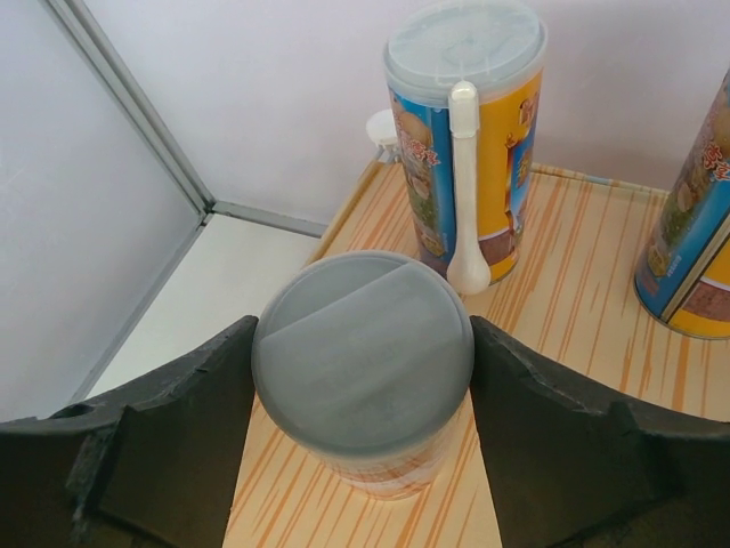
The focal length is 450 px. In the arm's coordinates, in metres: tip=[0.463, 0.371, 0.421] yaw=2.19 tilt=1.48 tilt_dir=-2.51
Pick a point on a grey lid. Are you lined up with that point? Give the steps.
Grey lid: pixel (363, 343)
Going straight down, the gripper lands at: (363, 324)
Gap right in the picture ≈ 0.003 m
Gap up in the picture ≈ -0.013 m
Picture right, in the arm's axes = (cos(yaw), sin(yaw)) = (cos(2.19), sin(2.19)) = (-0.580, 0.814)
Picture up, in the arm's axes = (-sin(yaw), cos(yaw)) = (-0.814, -0.580)
Move = gap right × picture right + gap up × picture up = 0.003 × (-0.580, 0.814) + (-0.013) × (-0.814, -0.580) = (0.009, 0.010) m
Goal = tip + move = (0.463, 0.371) + (0.009, 0.010) = (0.472, 0.381) m
Distance to move = √(0.009² + 0.010²) = 0.013 m
Lined up (within 0.02 m)? 0.013 < 0.02, so yes
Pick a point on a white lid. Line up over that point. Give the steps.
White lid: pixel (483, 42)
Going straight down, the gripper lands at: (363, 324)
Gap right in the picture ≈ 0.052 m
Gap up in the picture ≈ 0.103 m
Picture right, in the arm's axes = (cos(yaw), sin(yaw)) = (cos(2.19), sin(2.19)) = (-0.580, 0.814)
Picture up, in the arm's axes = (-sin(yaw), cos(yaw)) = (-0.814, -0.580)
Move = gap right × picture right + gap up × picture up = 0.052 × (-0.580, 0.814) + 0.103 × (-0.814, -0.580) = (-0.114, -0.017) m
Goal = tip + move = (0.463, 0.371) + (-0.114, -0.017) = (0.349, 0.354) m
Distance to move = √((-0.114)² + (-0.017)²) = 0.115 m
Already lined up (within 0.02 m)? 0.115 ≥ 0.02, so no
